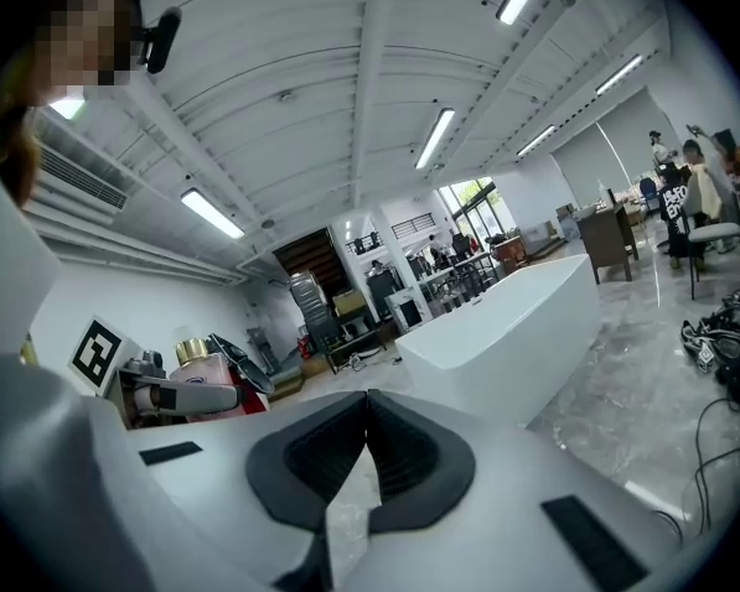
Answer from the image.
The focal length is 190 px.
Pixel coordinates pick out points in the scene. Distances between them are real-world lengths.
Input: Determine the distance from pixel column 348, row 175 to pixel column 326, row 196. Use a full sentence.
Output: A string stretched from pixel column 348, row 175 to pixel column 326, row 196 would measure 0.55 meters.
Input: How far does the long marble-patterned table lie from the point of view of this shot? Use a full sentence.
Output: This photo doesn't show any long marble-patterned table.
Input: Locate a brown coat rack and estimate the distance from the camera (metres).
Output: I don't see a brown coat rack.
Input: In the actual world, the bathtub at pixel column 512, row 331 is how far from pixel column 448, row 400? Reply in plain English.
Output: Straight-line distance, the bathtub at pixel column 512, row 331 to pixel column 448, row 400: 0.41 meters.
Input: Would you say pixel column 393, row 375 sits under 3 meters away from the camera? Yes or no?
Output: yes
